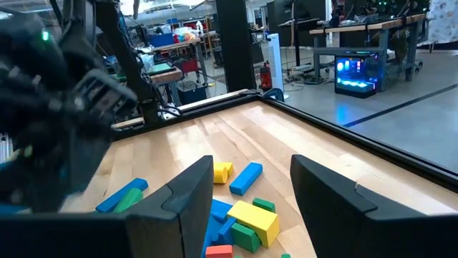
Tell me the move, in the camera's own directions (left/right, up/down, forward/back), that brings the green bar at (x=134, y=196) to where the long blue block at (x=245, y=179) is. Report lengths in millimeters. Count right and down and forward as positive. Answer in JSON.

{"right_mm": 188, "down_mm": -28, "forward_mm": 1}

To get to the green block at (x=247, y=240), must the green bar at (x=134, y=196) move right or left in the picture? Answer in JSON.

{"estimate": "right"}

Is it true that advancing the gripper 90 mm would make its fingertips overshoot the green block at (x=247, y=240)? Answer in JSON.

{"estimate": false}

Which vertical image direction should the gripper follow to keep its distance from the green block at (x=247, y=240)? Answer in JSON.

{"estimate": "up"}

